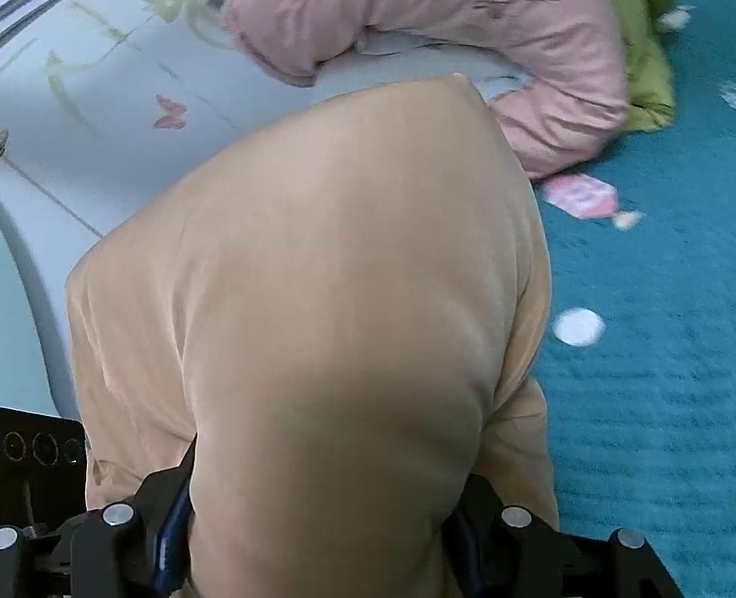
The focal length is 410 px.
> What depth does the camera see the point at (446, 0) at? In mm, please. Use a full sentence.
Looking through the camera, the point at (446, 0) is about 353mm away.
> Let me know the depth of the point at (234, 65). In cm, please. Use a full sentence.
In camera coordinates, the point at (234, 65) has a depth of 87.6cm.
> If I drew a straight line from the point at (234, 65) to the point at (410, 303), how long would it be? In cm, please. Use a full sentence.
As the crow flies, the point at (234, 65) to the point at (410, 303) is 103.5cm.
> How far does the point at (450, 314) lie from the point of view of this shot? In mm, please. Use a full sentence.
The point at (450, 314) appears at a camera distance of 94mm.
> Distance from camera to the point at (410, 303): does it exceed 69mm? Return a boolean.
True
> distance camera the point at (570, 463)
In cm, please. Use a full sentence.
The point at (570, 463) appears at a camera distance of 25.9cm.
